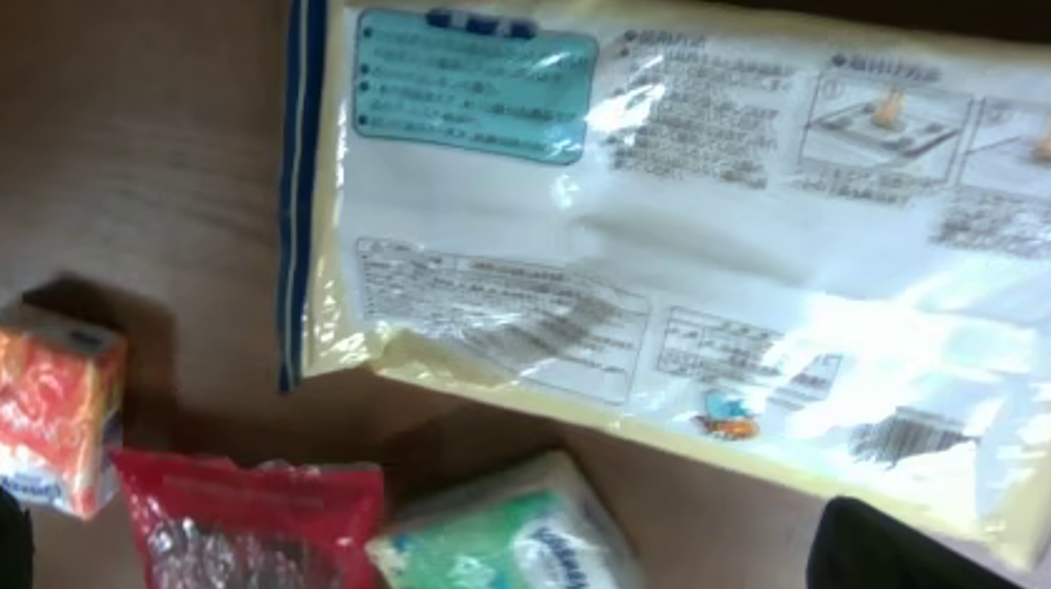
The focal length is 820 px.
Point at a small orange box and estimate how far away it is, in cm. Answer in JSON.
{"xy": [48, 357], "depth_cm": 29.2}
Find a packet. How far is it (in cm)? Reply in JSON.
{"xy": [771, 241], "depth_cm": 19.3}
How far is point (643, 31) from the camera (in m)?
0.192
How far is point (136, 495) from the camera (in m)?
0.296
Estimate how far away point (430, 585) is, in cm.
26.7
